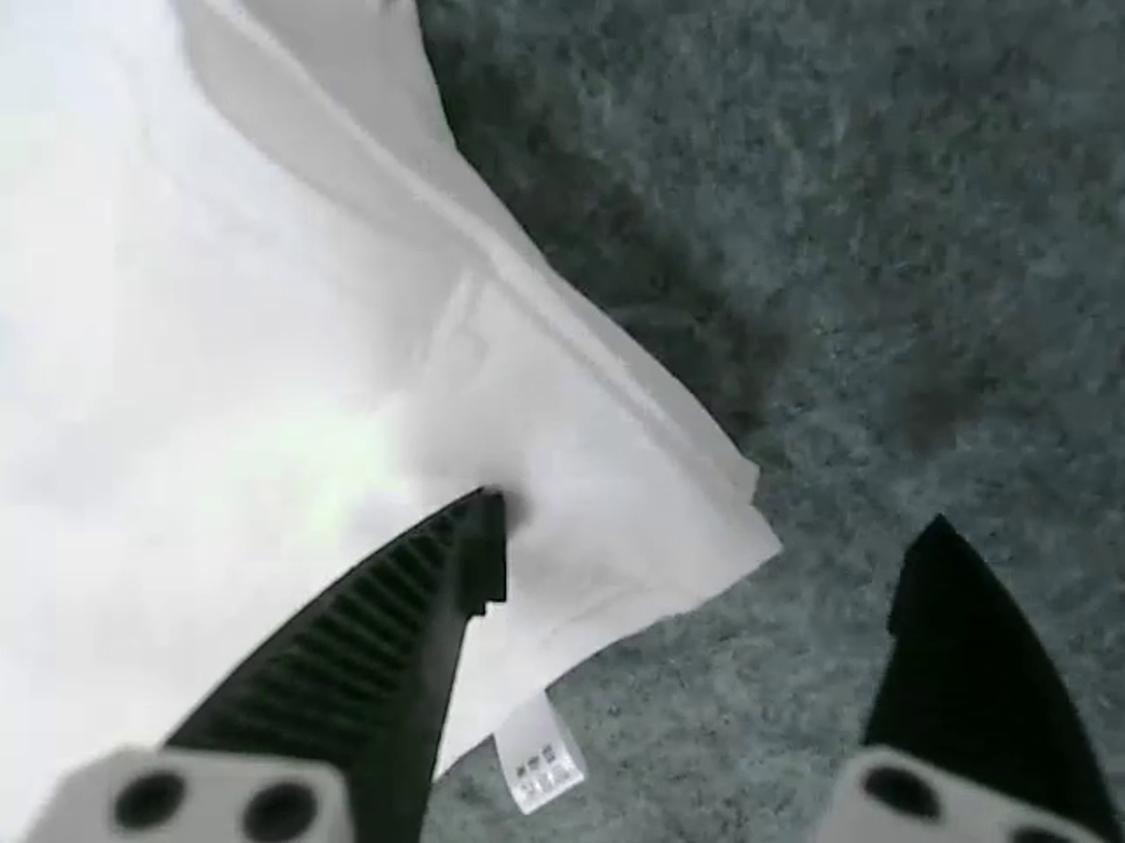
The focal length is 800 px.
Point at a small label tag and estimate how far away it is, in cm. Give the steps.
Pixel: (535, 763)
Opposite edges: (503, 772), (570, 731)
Size in the image = sqrt((570 - 503)^2 + (772 - 731)^2) = 79 px
Actual size ≈ 1.4 cm
Distance from the camera = focal length * actual size / size in the image = 800 * 1.4 / 79 = 14.2 cm
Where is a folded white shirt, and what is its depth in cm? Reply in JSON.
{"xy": [210, 352], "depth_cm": 12.9}
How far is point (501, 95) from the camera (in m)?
0.11
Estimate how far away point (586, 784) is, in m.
0.16
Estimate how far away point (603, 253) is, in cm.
12.0
